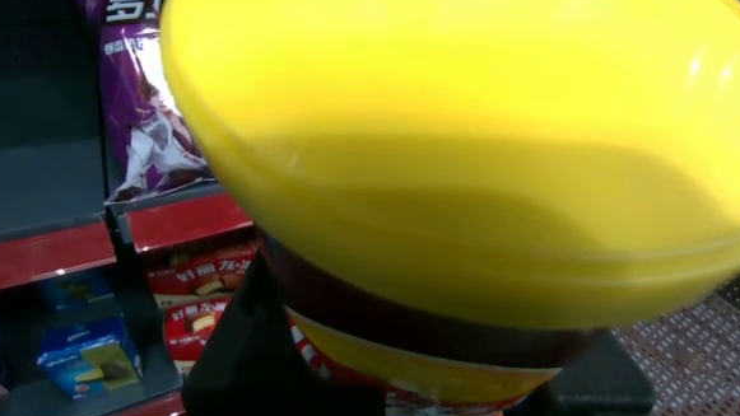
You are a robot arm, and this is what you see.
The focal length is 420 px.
With the point at (x=130, y=12) as zero, what's the depth of the point at (x=159, y=275)? No need to be exact. -> Just about 35 centimetres.
Pick the farther one: the point at (x=52, y=47) or the point at (x=229, y=257). -> The point at (x=229, y=257) is the more distant one.
distance from camera to the point at (x=1, y=382)? No need to be exact. -> Estimated at 61 centimetres.
I'd like the distance from the camera to the point at (x=51, y=339). No need to be exact. -> The point at (x=51, y=339) sits about 57 centimetres away.
What's the camera depth reading for the point at (x=4, y=220)? No need to be exact. -> The point at (x=4, y=220) sits about 36 centimetres away.
